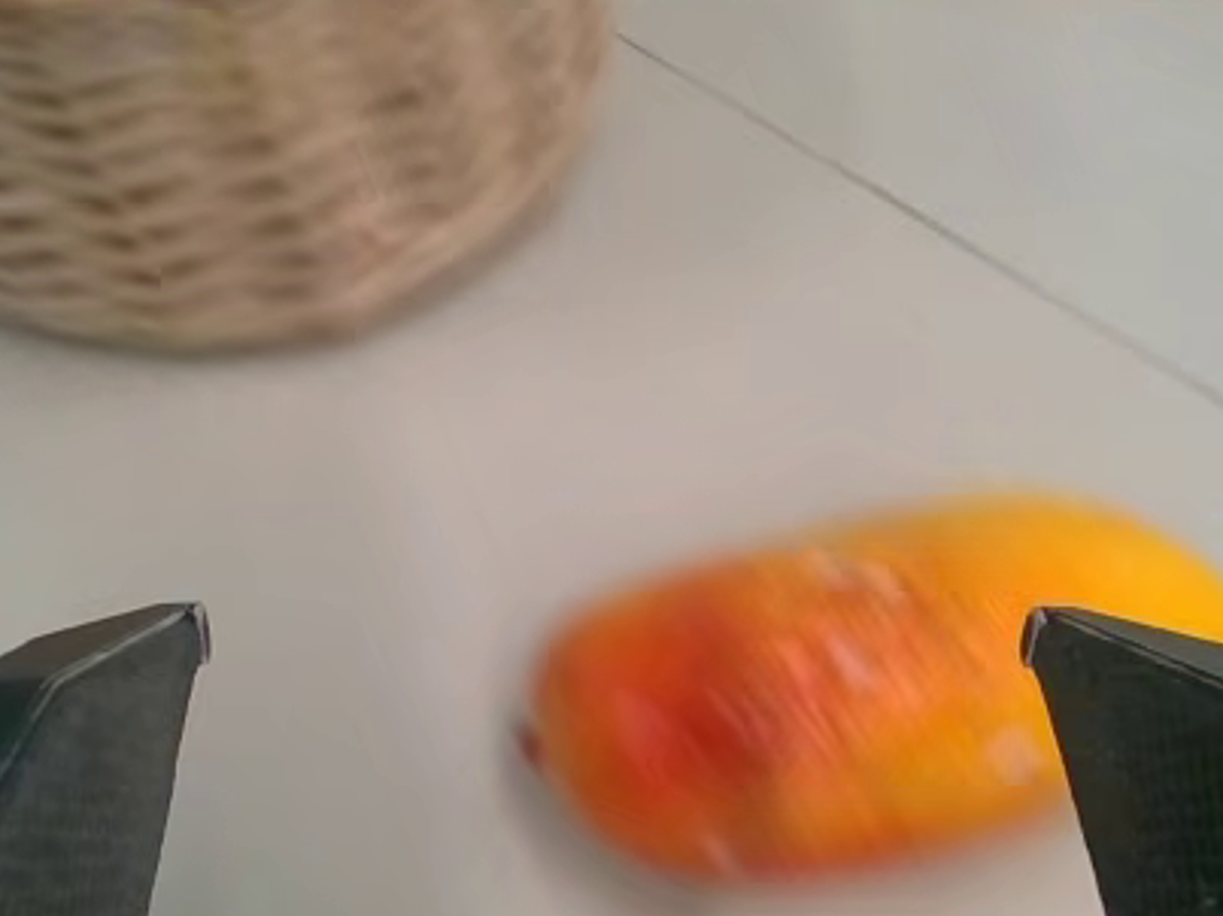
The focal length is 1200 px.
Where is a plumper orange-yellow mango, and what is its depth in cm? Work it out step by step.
Position in the image: (802, 708)
Endpoints: (845, 522), (940, 848)
Apparent span = sqrt((940 - 845)^2 + (848 - 522)^2) = 340 px
Real span: about 5.2 cm
Depth = focal length * real span / apparent span = 1200 * 5.2 / 340 = 18.4 cm
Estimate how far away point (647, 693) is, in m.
0.18
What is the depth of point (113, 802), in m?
0.08
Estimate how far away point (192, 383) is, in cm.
27.9
